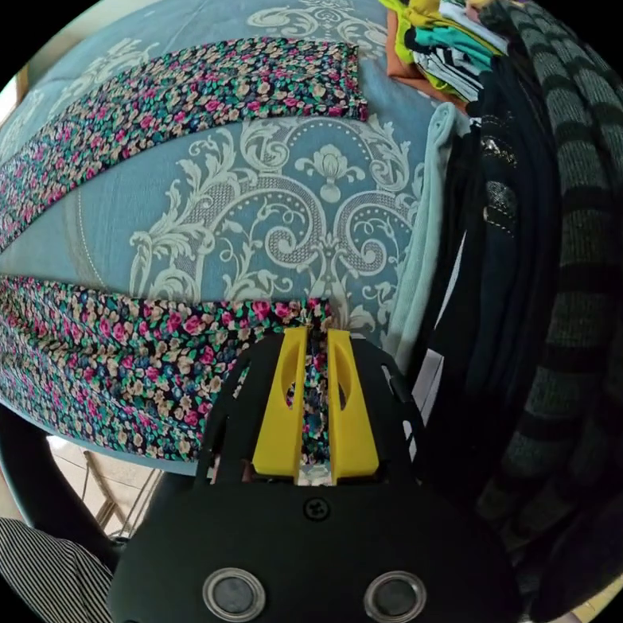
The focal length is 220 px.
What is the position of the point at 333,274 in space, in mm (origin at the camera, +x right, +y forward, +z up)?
(18, 180, 30)

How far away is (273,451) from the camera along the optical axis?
58 millimetres

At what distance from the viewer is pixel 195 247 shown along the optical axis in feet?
0.54

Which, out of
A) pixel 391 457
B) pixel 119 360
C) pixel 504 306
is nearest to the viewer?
pixel 391 457

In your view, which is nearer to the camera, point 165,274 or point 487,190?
point 487,190

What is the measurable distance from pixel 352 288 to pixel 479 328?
10.8 cm

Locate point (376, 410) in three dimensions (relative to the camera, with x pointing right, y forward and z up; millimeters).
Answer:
(23, 71, -34)

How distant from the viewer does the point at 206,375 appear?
6.30 inches

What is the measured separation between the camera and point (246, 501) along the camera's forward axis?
4.0 centimetres

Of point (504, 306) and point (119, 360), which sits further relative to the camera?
point (119, 360)

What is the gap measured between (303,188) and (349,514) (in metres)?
0.20

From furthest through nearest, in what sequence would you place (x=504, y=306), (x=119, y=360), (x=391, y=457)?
(x=119, y=360)
(x=504, y=306)
(x=391, y=457)

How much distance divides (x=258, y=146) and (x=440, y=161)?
150mm

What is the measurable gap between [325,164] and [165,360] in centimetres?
20.9

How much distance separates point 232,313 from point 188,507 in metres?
0.14

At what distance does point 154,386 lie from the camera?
0.15m

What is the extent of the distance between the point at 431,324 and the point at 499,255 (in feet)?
0.22

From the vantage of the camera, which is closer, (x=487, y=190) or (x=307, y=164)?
(x=487, y=190)

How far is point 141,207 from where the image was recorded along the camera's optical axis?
15.4cm

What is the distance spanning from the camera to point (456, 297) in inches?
3.80

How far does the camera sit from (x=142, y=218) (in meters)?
0.15

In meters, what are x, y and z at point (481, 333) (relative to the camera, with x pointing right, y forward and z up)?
(0.081, 0.088, -0.008)

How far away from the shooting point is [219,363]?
0.16 metres
